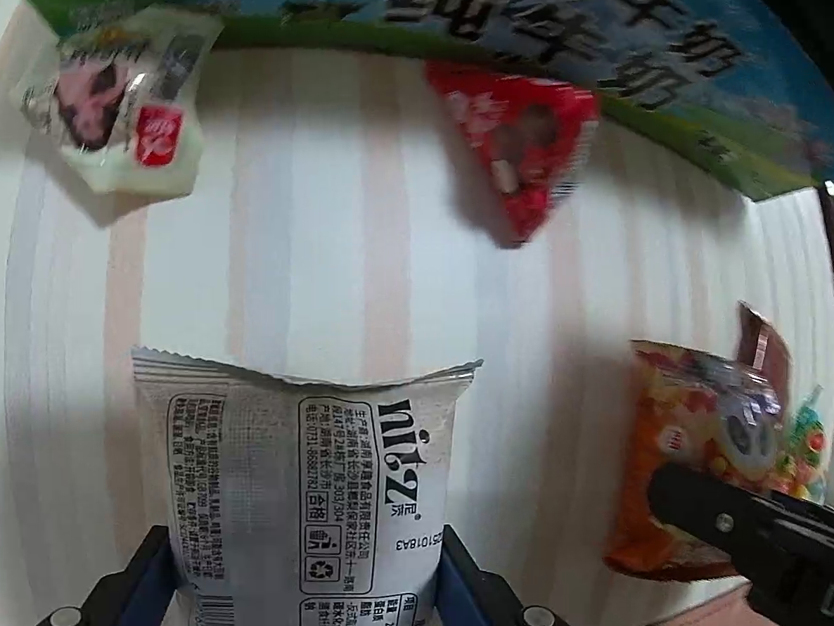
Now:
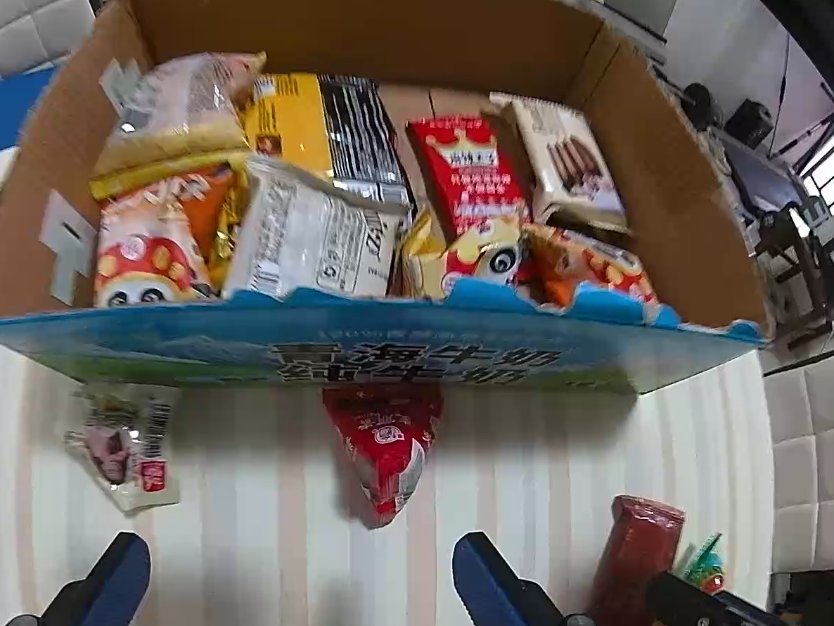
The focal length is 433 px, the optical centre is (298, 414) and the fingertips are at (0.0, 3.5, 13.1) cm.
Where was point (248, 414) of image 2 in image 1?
[313, 76]
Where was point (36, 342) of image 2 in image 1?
out of view
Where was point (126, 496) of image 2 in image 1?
[105, 167]
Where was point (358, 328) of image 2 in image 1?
out of view
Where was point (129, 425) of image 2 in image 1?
[133, 58]
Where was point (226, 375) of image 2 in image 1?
out of view
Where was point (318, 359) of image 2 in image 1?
out of view
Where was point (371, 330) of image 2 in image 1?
out of view
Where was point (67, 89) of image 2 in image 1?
out of view
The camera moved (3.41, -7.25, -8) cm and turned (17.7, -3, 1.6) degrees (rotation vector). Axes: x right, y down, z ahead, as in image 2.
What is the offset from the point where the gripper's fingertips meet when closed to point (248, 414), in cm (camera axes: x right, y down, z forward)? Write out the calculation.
Match in image 1: (313, 76)
Lens distortion: too large to triangulate
Estimated depth ≈ 21.9 cm
Right of the camera = (x − centre x) × depth / focal length = (248 − 298) × 21.9 / 433 = -2.5 cm
Down from the camera = (y − centre y) × depth / focal length = (414 − 414) × 21.9 / 433 = 0.0 cm
From the fingertips = (right, down, depth) − fingertips = (-2.5, 0.0, 21.9) − (0.0, 3.5, 13.1) = (-2.5, -3.5, 8.8) cm
Between the fingers? no
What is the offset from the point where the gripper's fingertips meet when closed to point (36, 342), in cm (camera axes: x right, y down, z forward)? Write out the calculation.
Match in image 1: out of view, so can't triangulate
Estimated depth ≈ 13.8 cm
Right of the camera ≈ -9.7 cm
Down from the camera ≈ -2.7 cm
From the fingertips = (right, down, depth) − fingertips = (-9.7, -2.7, 13.8) − (0.0, 3.5, 13.1) = (-9.7, -6.2, 0.7) cm
Between the fingers? no
